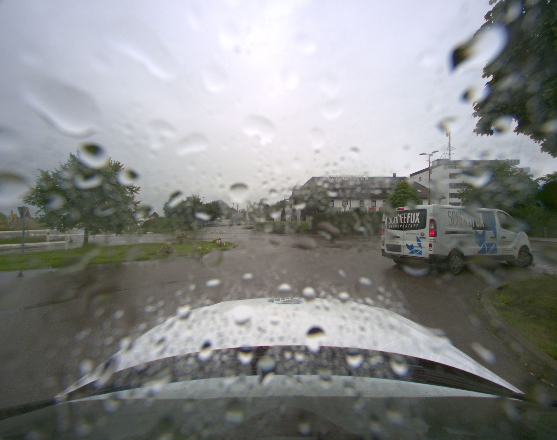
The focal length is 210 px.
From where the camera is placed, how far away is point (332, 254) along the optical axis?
9650mm

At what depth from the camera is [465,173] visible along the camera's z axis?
61.4 metres

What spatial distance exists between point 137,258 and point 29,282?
3.34 meters

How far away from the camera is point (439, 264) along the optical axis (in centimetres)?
578

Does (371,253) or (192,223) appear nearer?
(371,253)

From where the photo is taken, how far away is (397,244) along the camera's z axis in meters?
6.42

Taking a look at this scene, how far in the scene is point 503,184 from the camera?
22.1 meters

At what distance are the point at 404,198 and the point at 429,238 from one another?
2216 cm

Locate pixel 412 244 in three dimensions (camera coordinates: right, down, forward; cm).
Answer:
(375, 73, 603)

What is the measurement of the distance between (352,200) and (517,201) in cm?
2624

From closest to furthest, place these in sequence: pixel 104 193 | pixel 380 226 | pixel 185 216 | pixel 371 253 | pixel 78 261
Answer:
pixel 380 226 < pixel 78 261 < pixel 371 253 < pixel 104 193 < pixel 185 216

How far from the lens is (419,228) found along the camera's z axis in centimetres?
597

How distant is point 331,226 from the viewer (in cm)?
2617

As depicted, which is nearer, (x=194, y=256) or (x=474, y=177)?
(x=194, y=256)

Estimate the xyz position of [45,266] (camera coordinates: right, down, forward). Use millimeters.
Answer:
(-7909, 1567, 6964)

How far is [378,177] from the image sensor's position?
51.9 m

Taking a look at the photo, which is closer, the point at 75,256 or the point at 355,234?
the point at 75,256

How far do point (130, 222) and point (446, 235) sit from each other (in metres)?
15.0

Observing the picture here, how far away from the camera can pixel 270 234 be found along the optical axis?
27.1m

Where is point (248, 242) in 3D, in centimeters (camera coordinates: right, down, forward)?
(-275, 185, 1687)

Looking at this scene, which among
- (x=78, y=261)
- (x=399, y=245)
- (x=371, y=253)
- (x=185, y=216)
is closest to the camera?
(x=399, y=245)

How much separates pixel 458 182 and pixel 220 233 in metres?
68.0

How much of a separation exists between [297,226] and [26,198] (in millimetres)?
23196
